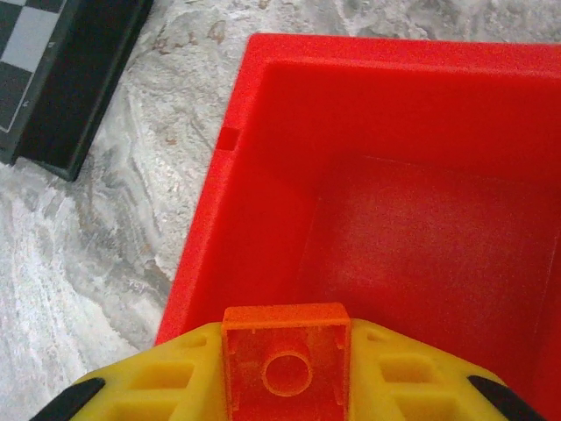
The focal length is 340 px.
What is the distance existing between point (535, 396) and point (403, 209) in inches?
3.13

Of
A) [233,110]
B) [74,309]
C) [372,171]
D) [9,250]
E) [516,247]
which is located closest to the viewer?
[233,110]

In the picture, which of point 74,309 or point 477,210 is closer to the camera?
point 477,210

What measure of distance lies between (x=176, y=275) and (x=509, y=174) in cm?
12.5

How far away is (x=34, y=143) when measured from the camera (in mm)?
213

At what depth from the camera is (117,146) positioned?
0.760ft

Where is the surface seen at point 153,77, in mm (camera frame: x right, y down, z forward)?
(-86, -90, 229)

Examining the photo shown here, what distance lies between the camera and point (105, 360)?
0.201 metres

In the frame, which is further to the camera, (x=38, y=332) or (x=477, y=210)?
(x=38, y=332)

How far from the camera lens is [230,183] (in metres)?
0.101

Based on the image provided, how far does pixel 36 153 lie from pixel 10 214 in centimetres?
8.3

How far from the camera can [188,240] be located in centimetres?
10.2

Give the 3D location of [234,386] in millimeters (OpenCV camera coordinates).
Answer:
(-11, 42, 82)

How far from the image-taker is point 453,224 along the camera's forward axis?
142 millimetres

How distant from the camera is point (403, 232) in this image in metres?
0.149

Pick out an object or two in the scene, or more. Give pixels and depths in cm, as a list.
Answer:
- orange brick (285, 368): 8.4 cm

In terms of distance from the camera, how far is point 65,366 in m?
0.216

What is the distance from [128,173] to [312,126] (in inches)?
5.89
